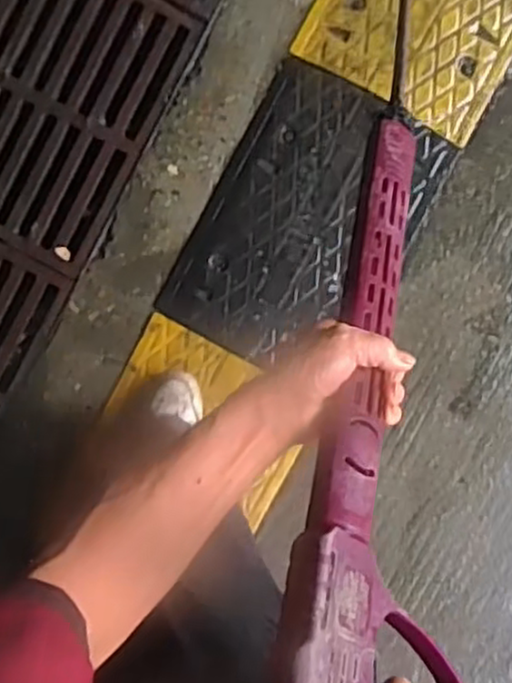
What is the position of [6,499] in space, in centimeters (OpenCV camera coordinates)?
(-44.6, 28.2, 127.9)

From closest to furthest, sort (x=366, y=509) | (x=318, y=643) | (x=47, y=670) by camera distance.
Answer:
(x=47, y=670)
(x=318, y=643)
(x=366, y=509)

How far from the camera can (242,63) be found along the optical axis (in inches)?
51.12

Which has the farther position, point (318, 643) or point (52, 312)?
point (52, 312)

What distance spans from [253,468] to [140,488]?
8.2 cm

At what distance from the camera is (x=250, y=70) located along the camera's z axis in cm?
129.8

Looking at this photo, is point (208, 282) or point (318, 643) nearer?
point (318, 643)

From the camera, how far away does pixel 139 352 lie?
1.265m

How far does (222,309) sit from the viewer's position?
1.258 metres

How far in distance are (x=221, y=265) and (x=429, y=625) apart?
0.738 metres

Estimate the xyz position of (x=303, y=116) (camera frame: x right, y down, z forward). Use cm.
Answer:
(8.1, -38.0, 127.1)

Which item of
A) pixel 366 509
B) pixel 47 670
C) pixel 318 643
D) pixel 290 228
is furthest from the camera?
pixel 290 228

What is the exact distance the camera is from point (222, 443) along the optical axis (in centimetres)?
46.8

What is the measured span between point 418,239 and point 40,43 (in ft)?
2.439

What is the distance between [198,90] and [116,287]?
14.58 inches

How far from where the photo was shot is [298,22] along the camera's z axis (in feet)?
4.245

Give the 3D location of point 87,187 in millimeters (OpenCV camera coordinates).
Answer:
(-294, -266, 1295)

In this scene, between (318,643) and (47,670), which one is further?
(318,643)

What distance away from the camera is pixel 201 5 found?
1300 millimetres

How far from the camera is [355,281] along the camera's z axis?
0.567m

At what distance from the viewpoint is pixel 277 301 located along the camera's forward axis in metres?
1.245

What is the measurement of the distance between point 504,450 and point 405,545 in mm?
241

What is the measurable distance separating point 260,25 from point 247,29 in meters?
0.024
